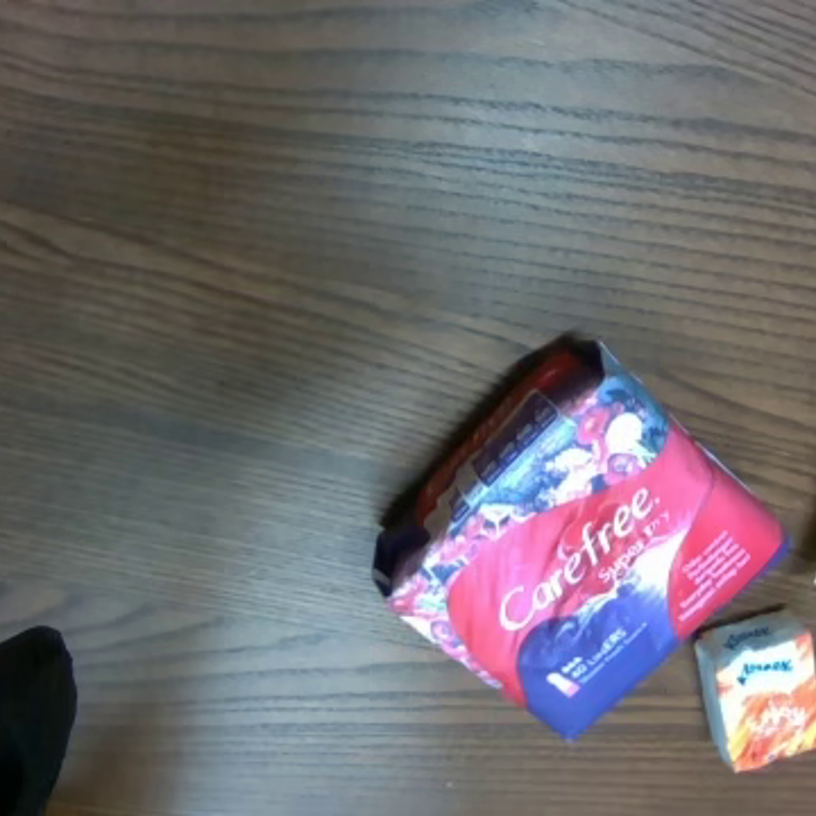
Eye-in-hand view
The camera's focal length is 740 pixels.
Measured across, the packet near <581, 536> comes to 4.8 inches.
